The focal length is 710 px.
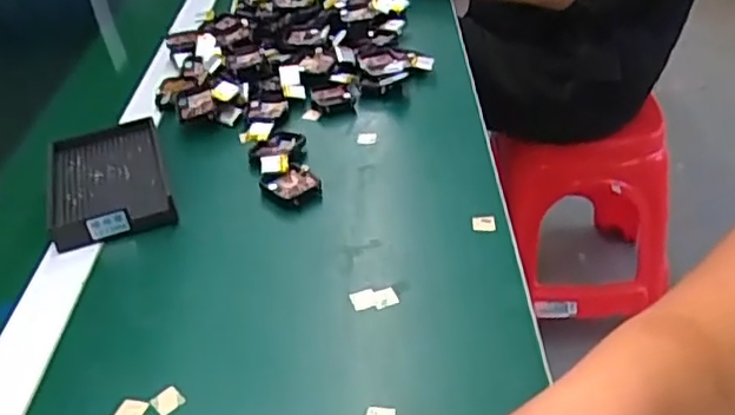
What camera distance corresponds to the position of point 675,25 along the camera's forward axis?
1.047 metres

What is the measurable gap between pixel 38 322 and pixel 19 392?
0.058m

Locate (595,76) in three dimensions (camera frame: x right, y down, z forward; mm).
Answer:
(329, -189, 1029)

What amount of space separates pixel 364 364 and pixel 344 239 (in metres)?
0.115

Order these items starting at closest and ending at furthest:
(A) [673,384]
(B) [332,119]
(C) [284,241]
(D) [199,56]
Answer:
(A) [673,384] → (C) [284,241] → (B) [332,119] → (D) [199,56]

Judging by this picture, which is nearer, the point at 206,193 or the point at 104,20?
the point at 206,193

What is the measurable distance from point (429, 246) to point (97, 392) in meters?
0.231

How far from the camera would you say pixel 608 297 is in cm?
126.6

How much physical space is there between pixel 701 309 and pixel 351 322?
0.206 m

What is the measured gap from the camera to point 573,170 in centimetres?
117.3

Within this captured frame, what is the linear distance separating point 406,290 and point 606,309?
89.9cm

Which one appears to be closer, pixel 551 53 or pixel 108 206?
pixel 108 206

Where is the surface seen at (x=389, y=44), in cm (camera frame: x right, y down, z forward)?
(2.2, -16.8, 73.5)

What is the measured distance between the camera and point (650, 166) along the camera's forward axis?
1.181 m

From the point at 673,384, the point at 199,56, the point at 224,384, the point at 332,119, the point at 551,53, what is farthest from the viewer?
the point at 551,53

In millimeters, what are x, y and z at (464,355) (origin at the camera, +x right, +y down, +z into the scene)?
(57, 86, 418)

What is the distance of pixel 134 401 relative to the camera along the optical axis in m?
0.405

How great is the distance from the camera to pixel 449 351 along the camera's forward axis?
421 millimetres

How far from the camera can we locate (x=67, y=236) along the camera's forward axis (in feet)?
1.692

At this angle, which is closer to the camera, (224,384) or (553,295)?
(224,384)

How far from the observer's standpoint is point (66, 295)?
490mm

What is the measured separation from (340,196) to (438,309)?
5.45 inches

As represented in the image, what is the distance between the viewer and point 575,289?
1.274m
